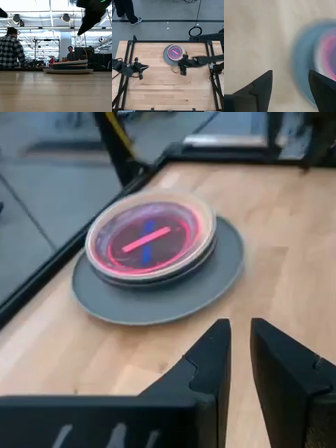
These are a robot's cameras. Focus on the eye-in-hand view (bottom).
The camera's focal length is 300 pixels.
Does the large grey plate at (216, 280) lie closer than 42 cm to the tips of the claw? yes
